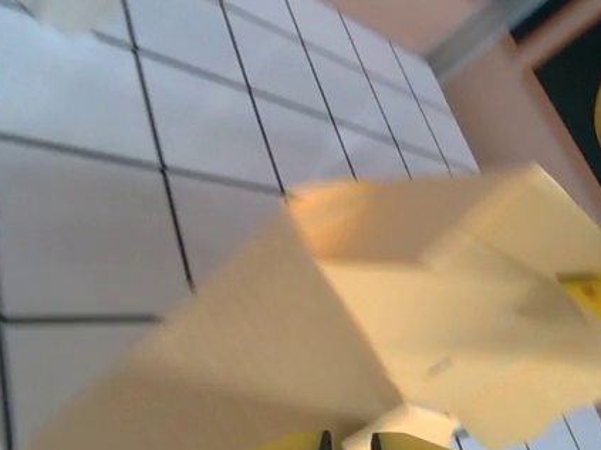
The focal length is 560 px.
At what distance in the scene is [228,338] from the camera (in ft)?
0.420

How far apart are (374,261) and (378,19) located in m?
0.708

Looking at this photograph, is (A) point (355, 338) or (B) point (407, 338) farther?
(B) point (407, 338)

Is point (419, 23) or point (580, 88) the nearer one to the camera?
point (580, 88)

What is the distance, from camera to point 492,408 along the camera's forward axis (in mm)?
288

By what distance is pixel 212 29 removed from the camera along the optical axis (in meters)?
0.477

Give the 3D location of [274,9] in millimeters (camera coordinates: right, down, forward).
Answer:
(-24, -215, 574)

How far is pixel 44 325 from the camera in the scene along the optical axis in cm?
25.6

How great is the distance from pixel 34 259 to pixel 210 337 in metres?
0.173

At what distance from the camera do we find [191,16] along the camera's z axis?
18.34 inches

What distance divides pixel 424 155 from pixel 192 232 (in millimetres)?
370

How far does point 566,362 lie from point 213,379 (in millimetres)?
193

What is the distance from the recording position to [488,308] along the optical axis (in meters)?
0.232

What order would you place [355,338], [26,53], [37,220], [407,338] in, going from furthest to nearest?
[26,53] > [37,220] > [407,338] > [355,338]

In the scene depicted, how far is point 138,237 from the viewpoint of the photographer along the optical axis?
315 millimetres

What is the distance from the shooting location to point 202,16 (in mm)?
477

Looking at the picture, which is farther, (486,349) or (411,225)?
(486,349)

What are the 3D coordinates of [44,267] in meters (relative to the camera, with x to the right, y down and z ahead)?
(-0.119, 0.020, 0.271)

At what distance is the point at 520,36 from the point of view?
2.593ft

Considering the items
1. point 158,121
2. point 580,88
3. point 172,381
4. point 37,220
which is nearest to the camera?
point 172,381

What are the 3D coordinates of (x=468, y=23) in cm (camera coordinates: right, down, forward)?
(24.6, -29.5, 81.9)

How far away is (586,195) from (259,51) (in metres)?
0.455

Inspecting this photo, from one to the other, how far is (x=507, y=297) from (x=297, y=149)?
0.893 feet
